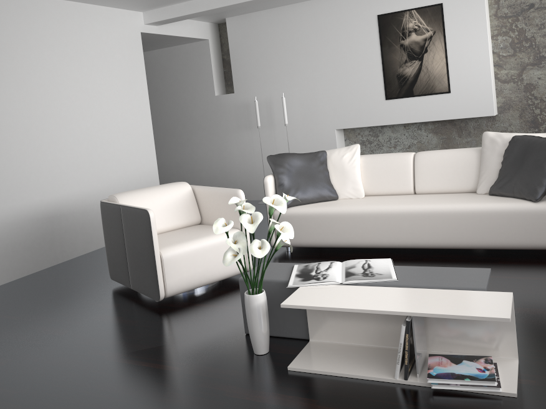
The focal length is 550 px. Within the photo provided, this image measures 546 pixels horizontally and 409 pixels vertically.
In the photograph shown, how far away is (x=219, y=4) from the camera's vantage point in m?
5.69

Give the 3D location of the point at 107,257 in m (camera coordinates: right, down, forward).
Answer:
(-1.26, 0.40, 4.24)

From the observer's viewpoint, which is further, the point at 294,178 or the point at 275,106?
the point at 275,106

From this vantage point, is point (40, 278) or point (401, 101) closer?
point (40, 278)

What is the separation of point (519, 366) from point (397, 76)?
4441 millimetres

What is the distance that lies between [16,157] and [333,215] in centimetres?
279

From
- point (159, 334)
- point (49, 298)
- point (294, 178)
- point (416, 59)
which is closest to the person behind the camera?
point (159, 334)

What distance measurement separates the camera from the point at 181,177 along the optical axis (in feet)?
26.4

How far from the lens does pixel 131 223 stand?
3747 millimetres

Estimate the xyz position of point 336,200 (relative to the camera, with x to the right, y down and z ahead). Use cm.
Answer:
(54, -4, 469)

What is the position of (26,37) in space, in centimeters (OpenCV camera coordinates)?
(-223, -151, 482)

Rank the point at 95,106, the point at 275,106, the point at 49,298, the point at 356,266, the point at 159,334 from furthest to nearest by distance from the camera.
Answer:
1. the point at 275,106
2. the point at 95,106
3. the point at 49,298
4. the point at 159,334
5. the point at 356,266

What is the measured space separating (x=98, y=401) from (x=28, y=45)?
356 cm

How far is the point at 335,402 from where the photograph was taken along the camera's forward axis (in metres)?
2.33

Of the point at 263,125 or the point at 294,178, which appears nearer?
the point at 294,178

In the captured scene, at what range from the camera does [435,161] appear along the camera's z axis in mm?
4552

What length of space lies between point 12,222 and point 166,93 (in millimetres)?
3667

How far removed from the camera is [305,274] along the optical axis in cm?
294

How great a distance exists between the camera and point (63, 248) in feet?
17.2

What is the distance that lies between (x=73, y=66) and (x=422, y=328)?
4287mm

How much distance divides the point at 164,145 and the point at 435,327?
614 cm

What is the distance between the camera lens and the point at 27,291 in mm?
4410

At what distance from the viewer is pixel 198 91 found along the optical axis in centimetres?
761
